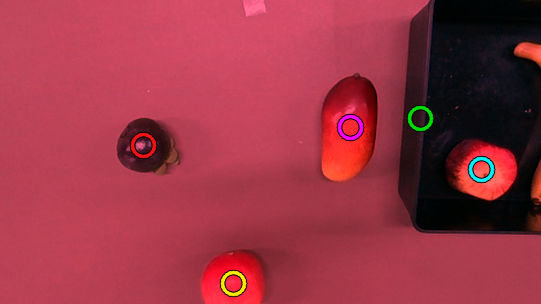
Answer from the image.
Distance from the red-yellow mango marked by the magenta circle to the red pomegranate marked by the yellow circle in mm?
219 millimeters.
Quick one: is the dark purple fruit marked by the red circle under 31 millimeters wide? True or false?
False.
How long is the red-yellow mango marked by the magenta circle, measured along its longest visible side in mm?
115 millimeters.
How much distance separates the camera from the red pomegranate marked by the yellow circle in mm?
510 millimeters.
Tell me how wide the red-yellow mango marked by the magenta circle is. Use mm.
61 millimeters.
